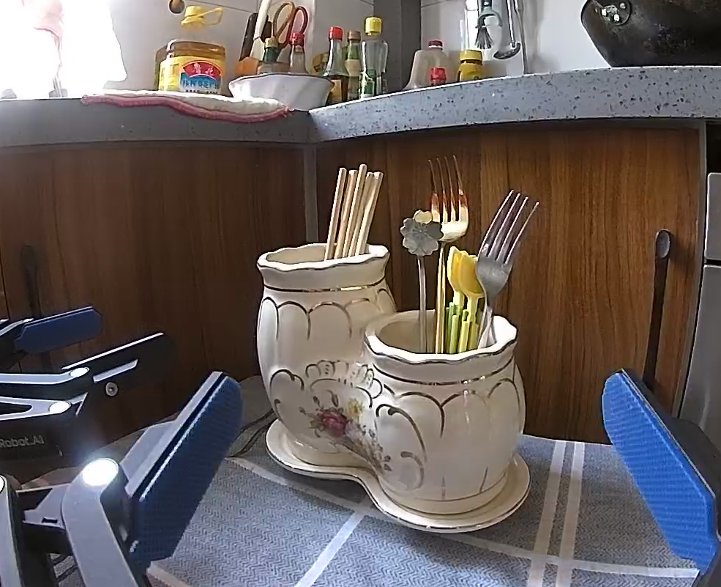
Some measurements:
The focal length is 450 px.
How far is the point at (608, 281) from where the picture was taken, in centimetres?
36.2 cm
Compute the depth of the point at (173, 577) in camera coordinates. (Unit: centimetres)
20.1 cm
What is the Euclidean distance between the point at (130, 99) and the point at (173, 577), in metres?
0.408 m
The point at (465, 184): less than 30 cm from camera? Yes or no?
no
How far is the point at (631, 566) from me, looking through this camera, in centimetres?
17.9 cm
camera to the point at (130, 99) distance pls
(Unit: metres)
0.379 m
